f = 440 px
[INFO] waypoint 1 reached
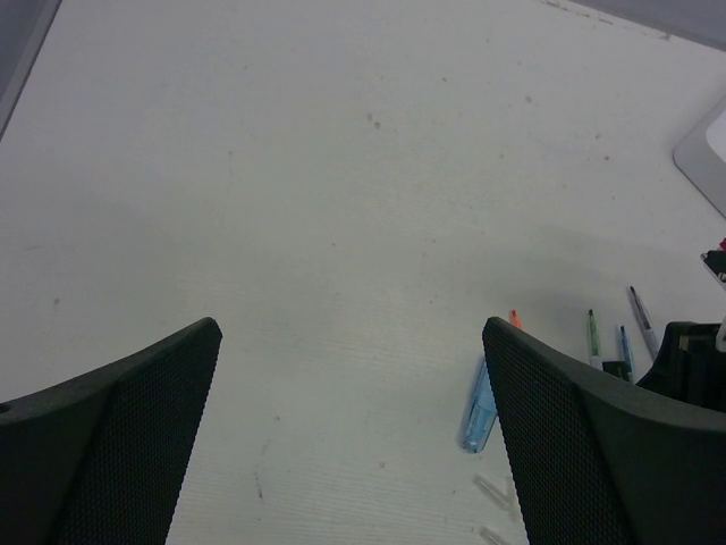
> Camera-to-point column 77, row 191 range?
roughly 0.365 metres
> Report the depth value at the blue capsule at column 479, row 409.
roughly 0.375 metres
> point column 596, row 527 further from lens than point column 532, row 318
no
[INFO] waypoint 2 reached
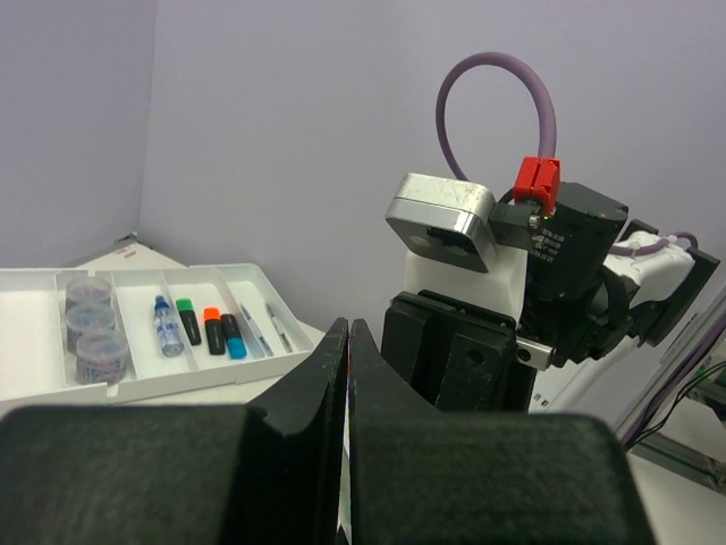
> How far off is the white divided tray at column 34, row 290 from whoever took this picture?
roughly 0.688 metres
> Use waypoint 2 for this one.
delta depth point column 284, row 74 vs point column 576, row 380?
roughly 0.244 metres
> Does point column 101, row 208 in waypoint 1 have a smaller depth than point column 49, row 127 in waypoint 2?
yes
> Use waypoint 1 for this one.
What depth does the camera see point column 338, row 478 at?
roughly 0.350 metres
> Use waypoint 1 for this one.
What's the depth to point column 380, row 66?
roughly 0.457 metres
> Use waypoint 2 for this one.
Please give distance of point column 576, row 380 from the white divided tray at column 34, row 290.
roughly 0.791 metres
